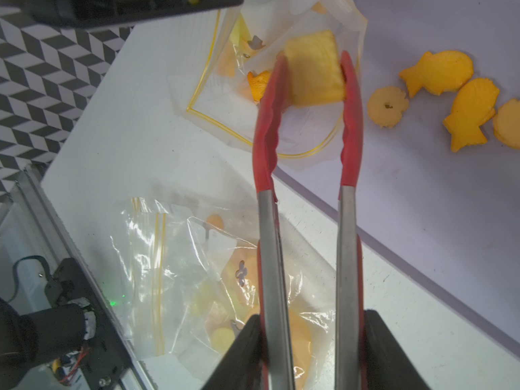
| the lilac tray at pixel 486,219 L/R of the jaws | right |
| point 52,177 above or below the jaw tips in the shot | above |
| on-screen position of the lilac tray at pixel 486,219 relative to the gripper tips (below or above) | above |
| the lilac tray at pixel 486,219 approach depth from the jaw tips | 0.110 metres |
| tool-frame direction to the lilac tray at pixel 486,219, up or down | down |
